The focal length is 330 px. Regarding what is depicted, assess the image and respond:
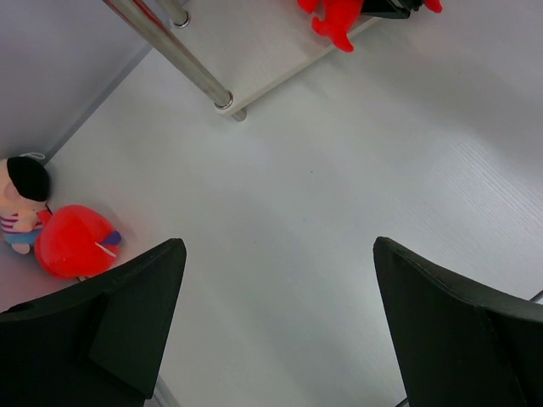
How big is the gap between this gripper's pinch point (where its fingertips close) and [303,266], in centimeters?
36.1

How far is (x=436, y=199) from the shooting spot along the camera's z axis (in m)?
0.461

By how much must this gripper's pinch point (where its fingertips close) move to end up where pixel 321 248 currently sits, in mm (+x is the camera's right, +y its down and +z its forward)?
(67, 48, 346)

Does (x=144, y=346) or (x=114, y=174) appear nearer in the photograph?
(x=144, y=346)

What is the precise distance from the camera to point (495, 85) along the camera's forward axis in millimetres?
455

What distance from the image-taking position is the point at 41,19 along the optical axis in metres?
0.482

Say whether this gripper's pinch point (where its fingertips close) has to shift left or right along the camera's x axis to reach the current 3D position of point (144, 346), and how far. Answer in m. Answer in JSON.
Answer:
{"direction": "left", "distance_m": 0.044}

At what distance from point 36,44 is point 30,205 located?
267 millimetres

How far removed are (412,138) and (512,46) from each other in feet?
0.596

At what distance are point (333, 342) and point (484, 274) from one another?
0.737 feet

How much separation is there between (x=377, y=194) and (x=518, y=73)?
0.251m

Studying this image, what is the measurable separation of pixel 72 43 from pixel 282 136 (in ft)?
1.236

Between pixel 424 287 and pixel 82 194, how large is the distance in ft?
2.164

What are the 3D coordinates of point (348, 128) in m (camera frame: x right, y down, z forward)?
(0.110, -0.115, 0.503)

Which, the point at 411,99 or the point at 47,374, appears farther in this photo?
the point at 411,99

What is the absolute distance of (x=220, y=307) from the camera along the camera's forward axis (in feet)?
1.730

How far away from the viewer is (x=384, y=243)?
13.4 centimetres

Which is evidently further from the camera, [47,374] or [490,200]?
[490,200]

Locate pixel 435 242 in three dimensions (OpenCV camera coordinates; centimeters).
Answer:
(22.1, 5.4, 45.6)

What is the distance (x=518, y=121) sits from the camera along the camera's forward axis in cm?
44.4

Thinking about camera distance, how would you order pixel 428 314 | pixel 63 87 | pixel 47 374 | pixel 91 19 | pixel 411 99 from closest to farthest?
1. pixel 47 374
2. pixel 428 314
3. pixel 411 99
4. pixel 91 19
5. pixel 63 87

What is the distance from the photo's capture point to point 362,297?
0.473 m

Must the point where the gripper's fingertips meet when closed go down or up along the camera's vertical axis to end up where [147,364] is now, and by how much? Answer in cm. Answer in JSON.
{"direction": "down", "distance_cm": 3.4}

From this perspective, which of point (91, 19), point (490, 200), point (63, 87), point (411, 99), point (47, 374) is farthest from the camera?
point (63, 87)

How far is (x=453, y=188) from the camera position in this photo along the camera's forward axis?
45.7 cm

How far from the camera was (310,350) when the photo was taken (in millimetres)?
485

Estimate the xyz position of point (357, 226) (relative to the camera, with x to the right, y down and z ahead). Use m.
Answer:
(0.120, 0.033, 0.485)
